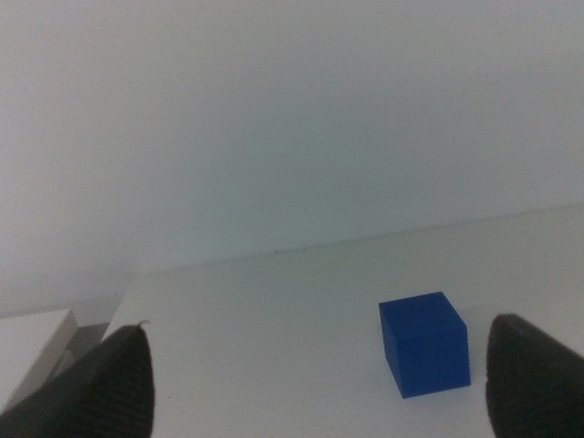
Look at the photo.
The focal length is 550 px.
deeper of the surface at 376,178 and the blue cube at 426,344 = The surface at 376,178
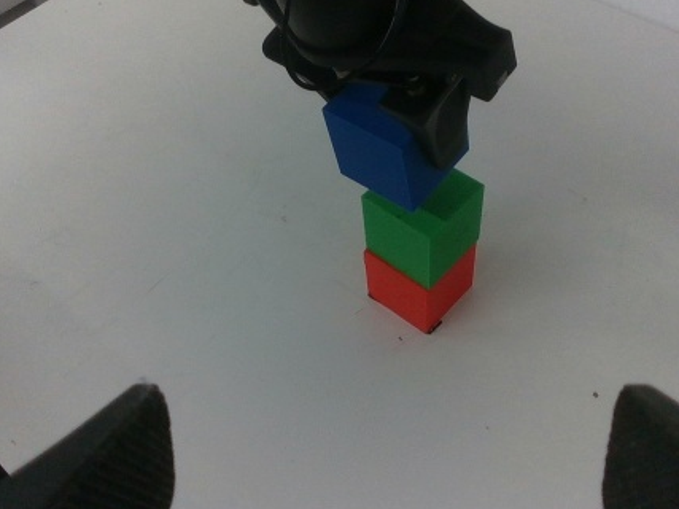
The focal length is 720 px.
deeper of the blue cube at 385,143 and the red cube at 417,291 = The red cube
